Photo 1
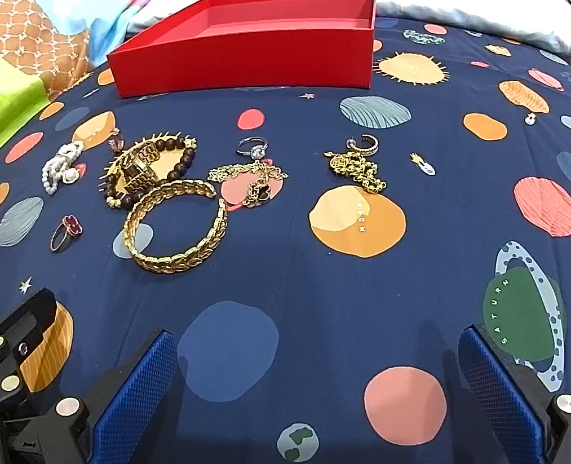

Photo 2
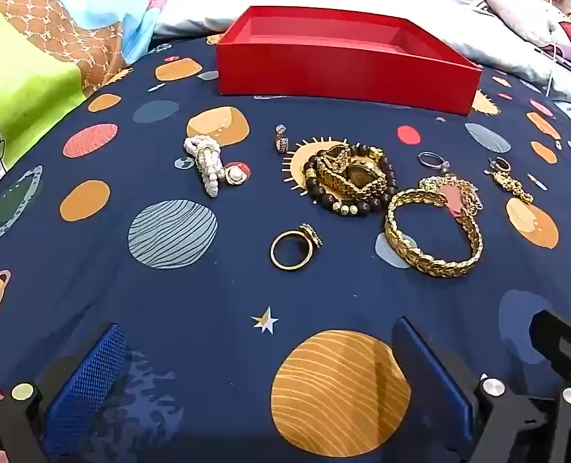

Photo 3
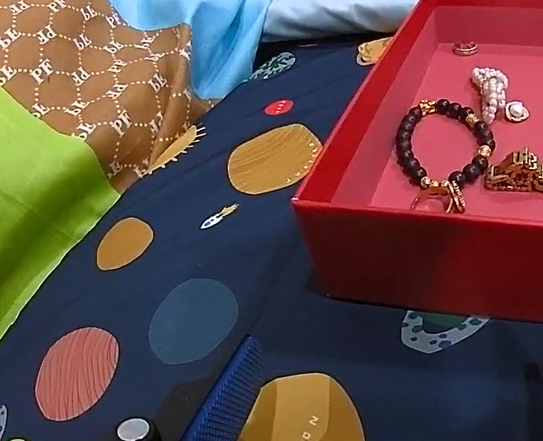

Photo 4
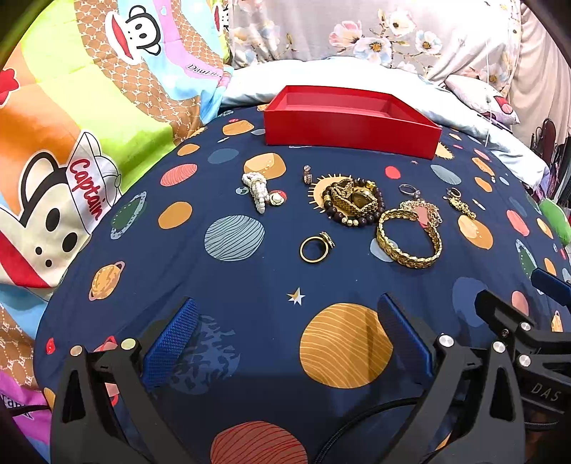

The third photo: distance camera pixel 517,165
About 173 mm.
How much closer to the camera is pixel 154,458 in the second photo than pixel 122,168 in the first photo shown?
120 mm.
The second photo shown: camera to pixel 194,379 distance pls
About 113 mm.
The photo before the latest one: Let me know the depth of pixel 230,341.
About 173 mm.
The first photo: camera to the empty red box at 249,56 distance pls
About 253 mm.
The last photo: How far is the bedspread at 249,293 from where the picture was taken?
About 135 mm.
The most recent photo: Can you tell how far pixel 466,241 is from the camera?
About 155 mm.
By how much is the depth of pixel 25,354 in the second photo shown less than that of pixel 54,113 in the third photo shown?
172 mm.
